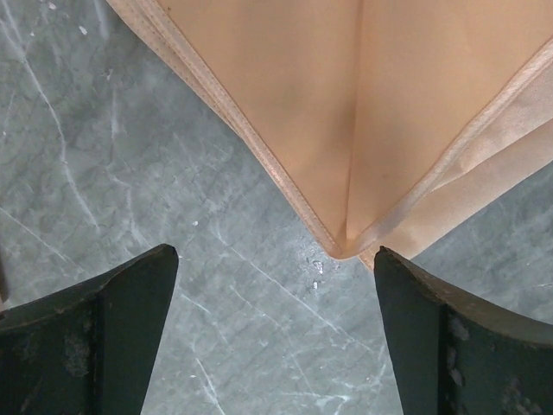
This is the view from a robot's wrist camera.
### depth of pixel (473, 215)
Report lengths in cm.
It's about 18cm away.

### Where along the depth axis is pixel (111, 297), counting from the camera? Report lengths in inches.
Depth: 4in.

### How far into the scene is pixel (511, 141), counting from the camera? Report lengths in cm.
That's 16cm.

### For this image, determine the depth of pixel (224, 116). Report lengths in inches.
Close to 7in.

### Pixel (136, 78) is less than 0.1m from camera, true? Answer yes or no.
No.

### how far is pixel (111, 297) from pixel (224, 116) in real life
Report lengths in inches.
My estimate is 4in.

